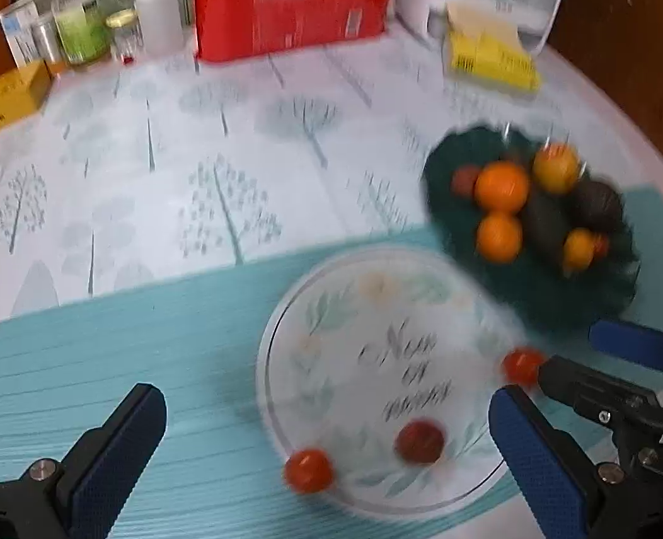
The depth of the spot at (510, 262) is thirty centimetres.
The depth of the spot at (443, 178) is thirty-four centimetres.
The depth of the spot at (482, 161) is thirty-seven centimetres.
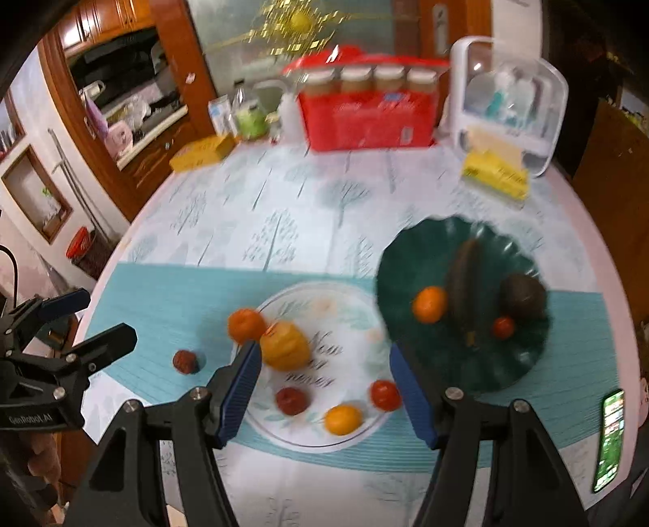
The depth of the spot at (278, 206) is forty-two centimetres.
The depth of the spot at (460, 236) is thirty-one centimetres.
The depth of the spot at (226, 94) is fifty-five centimetres.
